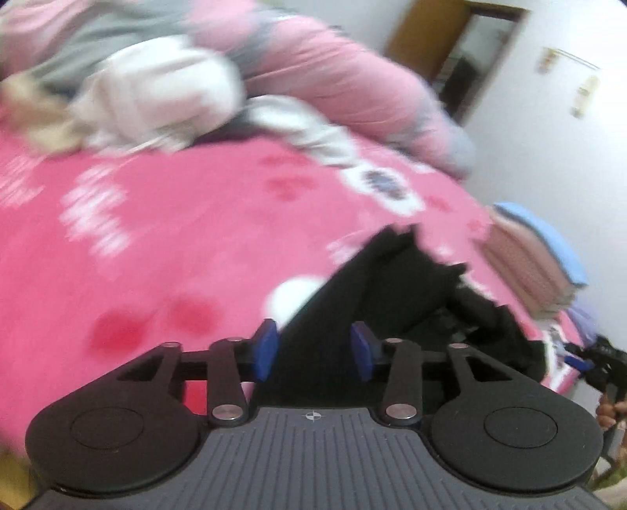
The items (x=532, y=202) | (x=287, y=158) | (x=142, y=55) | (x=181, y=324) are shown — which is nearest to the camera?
(x=181, y=324)

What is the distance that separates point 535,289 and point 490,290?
0.142 m

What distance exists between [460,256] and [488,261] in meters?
0.148

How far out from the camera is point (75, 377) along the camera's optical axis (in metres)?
0.142

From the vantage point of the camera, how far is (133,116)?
341 mm

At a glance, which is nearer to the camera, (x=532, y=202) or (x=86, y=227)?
(x=86, y=227)

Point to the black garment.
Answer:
[395,282]

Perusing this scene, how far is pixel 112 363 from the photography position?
163 mm

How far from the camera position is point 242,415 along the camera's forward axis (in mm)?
61

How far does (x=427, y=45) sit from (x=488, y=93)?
2.562ft

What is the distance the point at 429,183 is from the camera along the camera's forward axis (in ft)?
2.974

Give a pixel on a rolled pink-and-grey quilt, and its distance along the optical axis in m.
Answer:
(352, 74), 0.687 m

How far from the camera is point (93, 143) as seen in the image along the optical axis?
314mm

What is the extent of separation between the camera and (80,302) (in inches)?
7.18

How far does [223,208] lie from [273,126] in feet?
1.030

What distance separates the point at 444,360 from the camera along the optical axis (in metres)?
0.088

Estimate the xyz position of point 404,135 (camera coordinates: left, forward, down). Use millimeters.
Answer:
(-322, 958, -443)

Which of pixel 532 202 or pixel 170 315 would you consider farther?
pixel 532 202

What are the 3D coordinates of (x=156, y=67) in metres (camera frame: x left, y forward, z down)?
(0.238, 0.323, -0.286)

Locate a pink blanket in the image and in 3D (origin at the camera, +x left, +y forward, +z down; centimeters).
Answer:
(188, 219), at (14.7, 31.8, -4.5)
